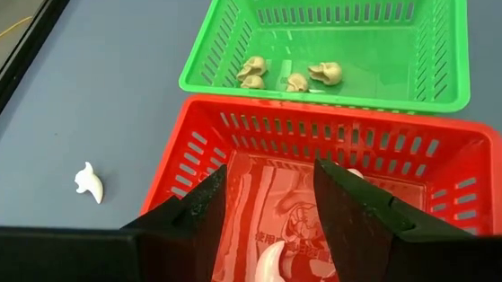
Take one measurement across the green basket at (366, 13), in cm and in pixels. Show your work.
Real span ≈ 15.0 cm
Edge pixels: (198, 35), (466, 35)
Span in pixels = 466 - 198 = 268 px
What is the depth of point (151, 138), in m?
0.244
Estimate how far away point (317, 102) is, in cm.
14.8
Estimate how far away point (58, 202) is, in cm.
24.5
